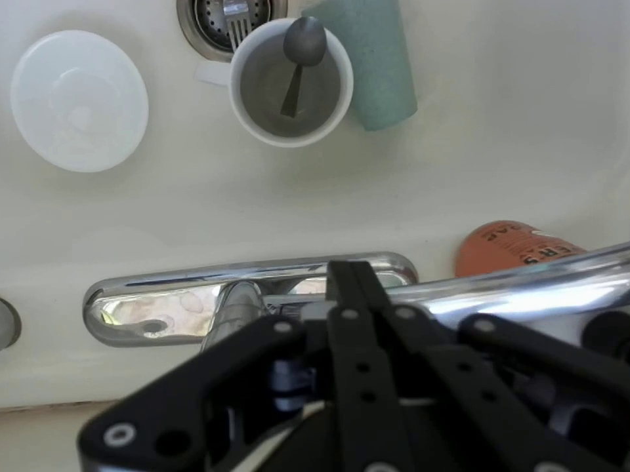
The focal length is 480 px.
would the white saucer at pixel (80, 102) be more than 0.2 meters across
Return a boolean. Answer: false
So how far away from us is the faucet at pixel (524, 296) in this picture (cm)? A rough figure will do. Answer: 23 centimeters
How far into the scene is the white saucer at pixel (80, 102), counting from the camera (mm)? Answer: 499 millimeters
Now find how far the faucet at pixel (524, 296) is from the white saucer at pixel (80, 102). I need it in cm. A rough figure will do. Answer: 45 centimeters
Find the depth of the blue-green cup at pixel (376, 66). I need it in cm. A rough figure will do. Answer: 44 centimeters
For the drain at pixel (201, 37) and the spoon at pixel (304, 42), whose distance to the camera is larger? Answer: the drain
